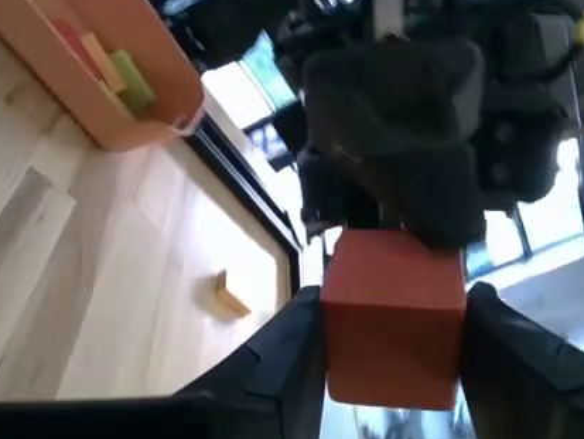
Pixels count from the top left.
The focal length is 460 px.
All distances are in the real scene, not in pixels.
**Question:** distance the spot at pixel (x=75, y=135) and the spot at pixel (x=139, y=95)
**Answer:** 111 millimeters

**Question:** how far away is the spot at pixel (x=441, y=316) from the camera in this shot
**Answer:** 87 millimeters

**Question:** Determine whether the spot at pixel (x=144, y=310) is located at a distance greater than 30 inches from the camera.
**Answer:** no

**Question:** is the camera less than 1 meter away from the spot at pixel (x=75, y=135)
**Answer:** yes

